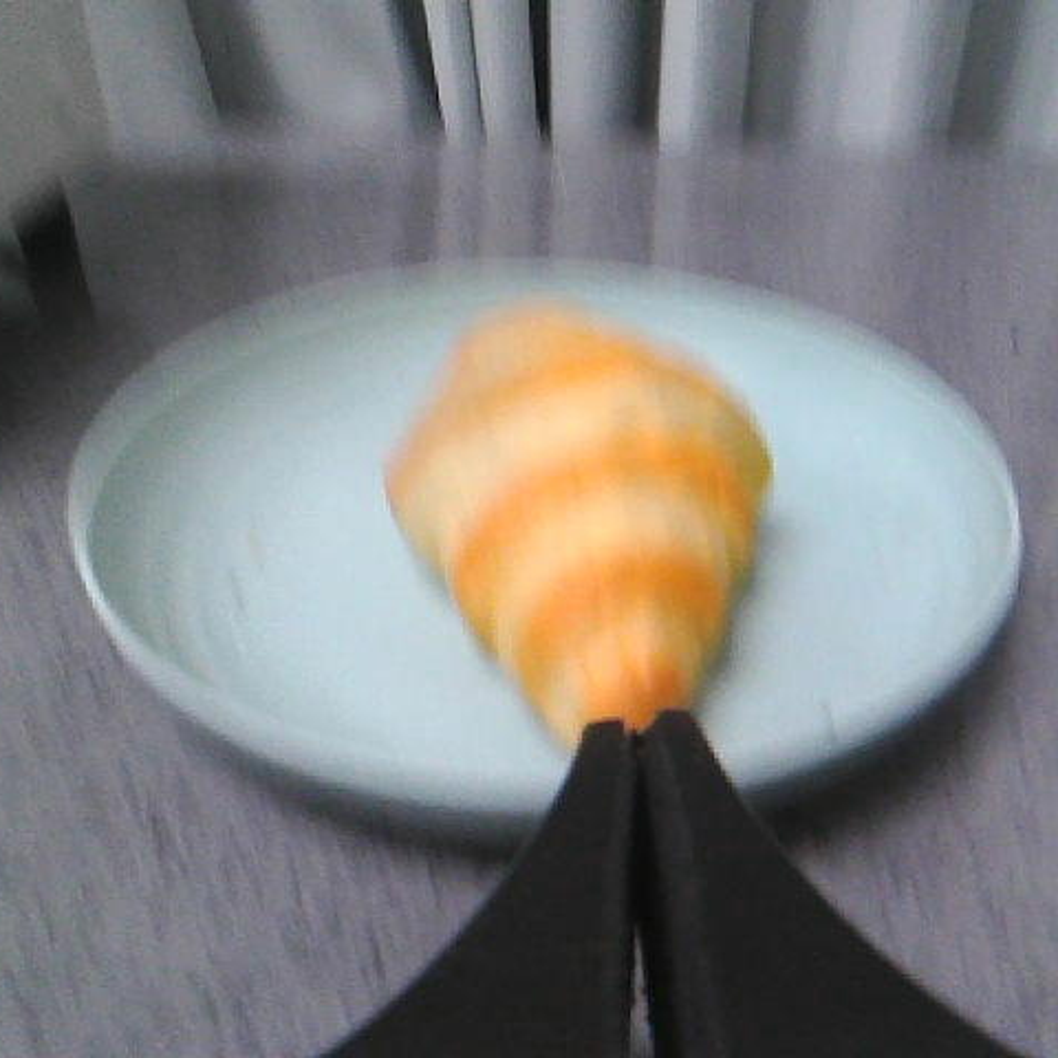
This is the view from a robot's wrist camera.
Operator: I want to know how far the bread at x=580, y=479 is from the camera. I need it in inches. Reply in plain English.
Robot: The bread at x=580, y=479 sits 8.3 inches from the camera.
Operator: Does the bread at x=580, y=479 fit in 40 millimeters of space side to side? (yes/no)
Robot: No.
